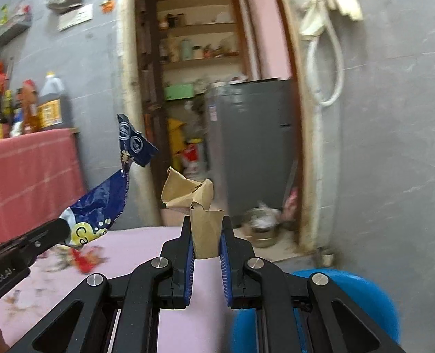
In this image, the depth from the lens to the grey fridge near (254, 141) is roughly 117 centimetres.
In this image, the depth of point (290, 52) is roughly 79 centimetres.
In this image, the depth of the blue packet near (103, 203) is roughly 15 centimetres.
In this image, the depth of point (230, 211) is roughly 127 centimetres.
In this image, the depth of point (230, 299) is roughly 7 centimetres.
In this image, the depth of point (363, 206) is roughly 68 centimetres.
